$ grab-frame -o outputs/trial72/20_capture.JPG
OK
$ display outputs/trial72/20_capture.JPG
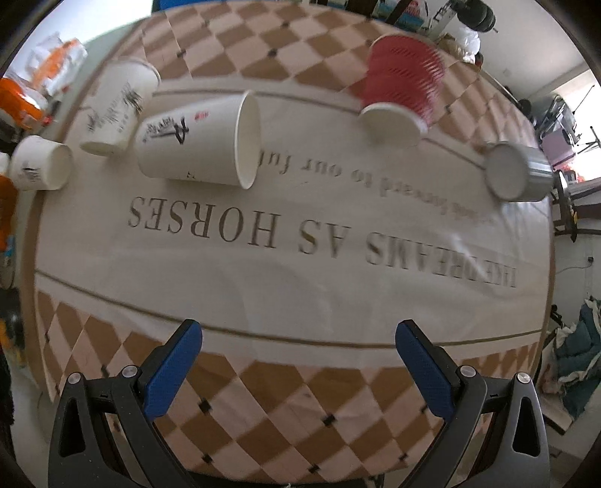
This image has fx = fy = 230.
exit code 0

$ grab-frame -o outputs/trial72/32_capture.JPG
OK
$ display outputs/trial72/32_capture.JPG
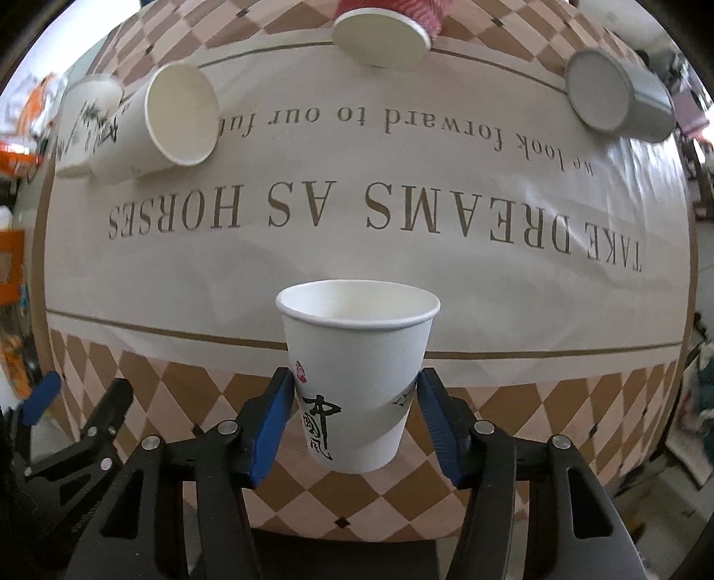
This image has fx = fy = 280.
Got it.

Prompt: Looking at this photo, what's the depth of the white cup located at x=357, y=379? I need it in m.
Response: 0.096

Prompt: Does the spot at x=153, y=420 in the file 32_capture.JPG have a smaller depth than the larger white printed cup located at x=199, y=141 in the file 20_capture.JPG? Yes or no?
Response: no

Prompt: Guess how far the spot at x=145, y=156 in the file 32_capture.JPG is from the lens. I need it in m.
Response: 0.107

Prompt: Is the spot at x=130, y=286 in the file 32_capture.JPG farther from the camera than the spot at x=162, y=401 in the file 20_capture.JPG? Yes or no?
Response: yes

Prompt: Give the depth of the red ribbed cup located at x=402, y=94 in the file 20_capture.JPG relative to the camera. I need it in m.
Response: 0.144

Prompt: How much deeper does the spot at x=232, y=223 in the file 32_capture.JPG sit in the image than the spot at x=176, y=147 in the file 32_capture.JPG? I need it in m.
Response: 0.041

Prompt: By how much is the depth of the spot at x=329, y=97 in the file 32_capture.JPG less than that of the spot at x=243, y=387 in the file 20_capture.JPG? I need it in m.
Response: 0.033

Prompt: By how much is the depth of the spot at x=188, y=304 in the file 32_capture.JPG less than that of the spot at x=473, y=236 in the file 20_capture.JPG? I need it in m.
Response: 0.048

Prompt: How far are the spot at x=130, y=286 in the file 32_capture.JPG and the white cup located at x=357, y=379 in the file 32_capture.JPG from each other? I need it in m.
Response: 0.198

